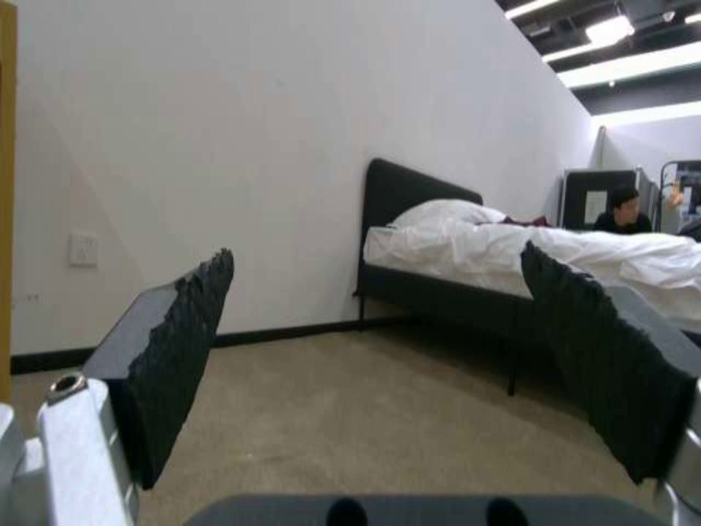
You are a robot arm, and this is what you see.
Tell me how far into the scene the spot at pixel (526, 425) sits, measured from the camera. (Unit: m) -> 1.280 m
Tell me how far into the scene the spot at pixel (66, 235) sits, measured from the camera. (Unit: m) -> 1.271 m
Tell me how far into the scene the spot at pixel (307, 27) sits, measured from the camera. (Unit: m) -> 1.871 m
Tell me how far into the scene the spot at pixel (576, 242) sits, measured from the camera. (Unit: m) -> 1.415 m
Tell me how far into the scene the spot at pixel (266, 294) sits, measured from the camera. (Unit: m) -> 1.815 m
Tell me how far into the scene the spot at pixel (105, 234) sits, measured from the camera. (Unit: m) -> 1.348 m
